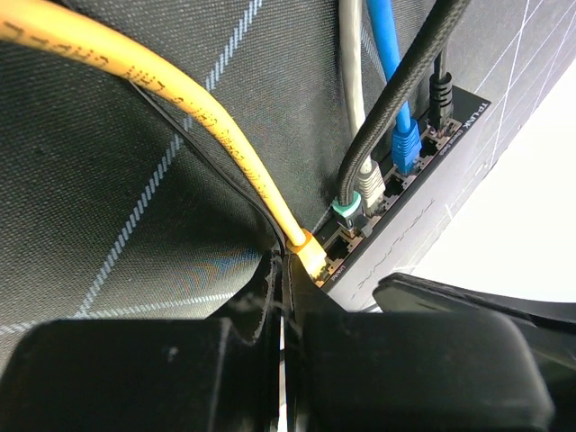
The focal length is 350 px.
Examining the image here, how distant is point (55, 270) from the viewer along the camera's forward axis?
0.079m

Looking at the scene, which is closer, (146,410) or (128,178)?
(146,410)

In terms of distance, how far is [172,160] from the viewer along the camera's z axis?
84 millimetres

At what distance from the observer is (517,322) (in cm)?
14.5

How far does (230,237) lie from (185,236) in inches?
0.85

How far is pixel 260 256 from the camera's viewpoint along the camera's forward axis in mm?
151

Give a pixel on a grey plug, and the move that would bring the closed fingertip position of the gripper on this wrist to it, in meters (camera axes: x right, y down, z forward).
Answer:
[369,187], offset (0.037, -0.031, -0.001)

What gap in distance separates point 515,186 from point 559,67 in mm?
219

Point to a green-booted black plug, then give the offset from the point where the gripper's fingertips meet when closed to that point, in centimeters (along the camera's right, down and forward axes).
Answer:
(346, 211), offset (2.7, -2.1, -0.4)

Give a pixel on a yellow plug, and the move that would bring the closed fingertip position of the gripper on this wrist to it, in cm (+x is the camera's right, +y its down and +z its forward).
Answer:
(308, 253), offset (1.1, -0.4, -0.4)

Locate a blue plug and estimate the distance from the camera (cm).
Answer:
(405, 144), 15.6 cm

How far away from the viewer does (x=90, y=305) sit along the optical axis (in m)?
0.093

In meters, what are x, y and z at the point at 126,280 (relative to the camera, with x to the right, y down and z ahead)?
(-0.045, 0.017, 0.098)

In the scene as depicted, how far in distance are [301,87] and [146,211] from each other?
0.056 metres

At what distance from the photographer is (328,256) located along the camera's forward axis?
169mm

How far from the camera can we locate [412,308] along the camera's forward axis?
0.158 metres

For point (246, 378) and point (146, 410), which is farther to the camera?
point (246, 378)

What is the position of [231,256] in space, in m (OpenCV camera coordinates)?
(-0.021, 0.015, 0.133)

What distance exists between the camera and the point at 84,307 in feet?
0.302

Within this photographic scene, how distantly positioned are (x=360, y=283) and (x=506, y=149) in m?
0.614

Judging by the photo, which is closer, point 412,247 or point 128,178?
point 128,178
